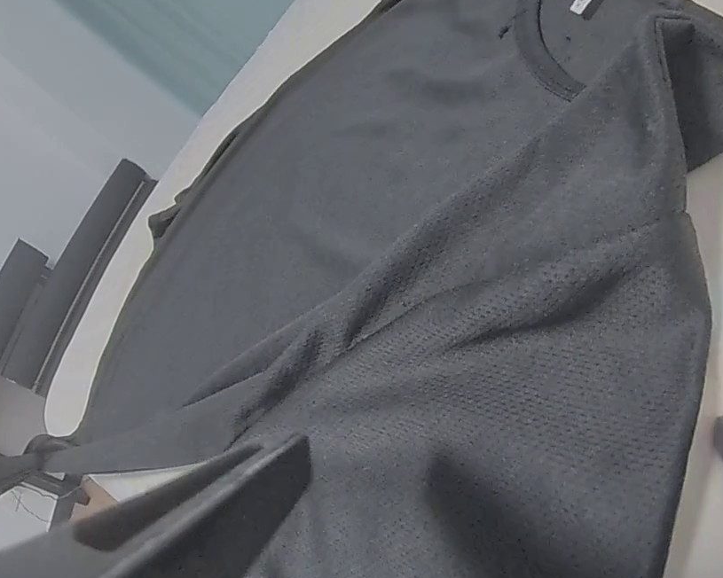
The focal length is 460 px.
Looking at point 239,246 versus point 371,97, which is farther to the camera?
point 239,246

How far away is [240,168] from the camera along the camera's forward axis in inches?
17.58

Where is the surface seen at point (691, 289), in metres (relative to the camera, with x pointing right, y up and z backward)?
(0.072, -0.003, -0.085)

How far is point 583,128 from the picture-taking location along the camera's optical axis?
0.386 feet

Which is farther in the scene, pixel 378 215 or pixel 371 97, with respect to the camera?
pixel 371 97

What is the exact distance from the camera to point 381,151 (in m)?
0.24

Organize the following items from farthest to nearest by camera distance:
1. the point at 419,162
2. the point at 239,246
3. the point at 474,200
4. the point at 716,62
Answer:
the point at 239,246
the point at 419,162
the point at 474,200
the point at 716,62

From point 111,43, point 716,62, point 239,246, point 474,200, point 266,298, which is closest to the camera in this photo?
point 716,62

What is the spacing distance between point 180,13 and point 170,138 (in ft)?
2.34

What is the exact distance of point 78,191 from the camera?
2249 mm

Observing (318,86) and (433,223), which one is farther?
(318,86)

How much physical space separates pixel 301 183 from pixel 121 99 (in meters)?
2.58

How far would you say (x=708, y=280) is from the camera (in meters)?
0.08

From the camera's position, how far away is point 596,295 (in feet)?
0.34

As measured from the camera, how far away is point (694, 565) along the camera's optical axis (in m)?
0.07

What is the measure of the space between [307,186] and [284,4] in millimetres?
1933

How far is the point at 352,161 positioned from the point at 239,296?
110 mm

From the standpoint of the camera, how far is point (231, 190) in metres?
0.43

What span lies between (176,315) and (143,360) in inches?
2.27

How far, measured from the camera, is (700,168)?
93 mm

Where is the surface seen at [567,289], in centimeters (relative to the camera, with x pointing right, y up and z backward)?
(4.9, -0.1, -10.4)

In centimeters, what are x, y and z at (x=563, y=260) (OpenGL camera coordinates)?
(5.1, 0.6, -10.8)

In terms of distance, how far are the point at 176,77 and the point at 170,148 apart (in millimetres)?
396
